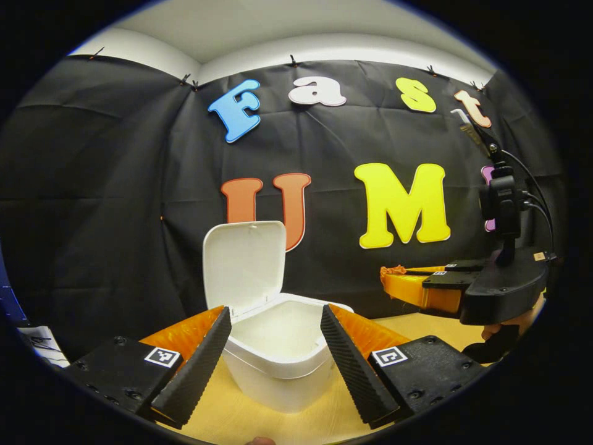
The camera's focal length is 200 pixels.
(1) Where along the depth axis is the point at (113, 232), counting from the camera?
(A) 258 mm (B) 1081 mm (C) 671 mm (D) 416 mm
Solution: D
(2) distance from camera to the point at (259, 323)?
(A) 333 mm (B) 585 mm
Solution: A
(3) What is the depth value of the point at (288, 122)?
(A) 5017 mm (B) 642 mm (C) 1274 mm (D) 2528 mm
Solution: B
